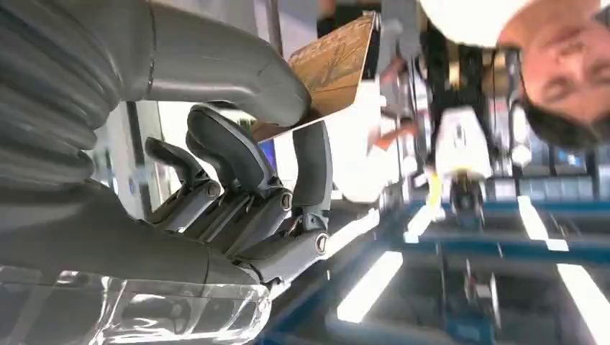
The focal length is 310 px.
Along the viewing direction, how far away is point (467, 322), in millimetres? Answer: Roughly 1669 mm.
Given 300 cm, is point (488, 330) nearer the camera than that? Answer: Yes.
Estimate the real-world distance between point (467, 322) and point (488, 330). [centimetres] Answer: Roughly 10.0 cm.
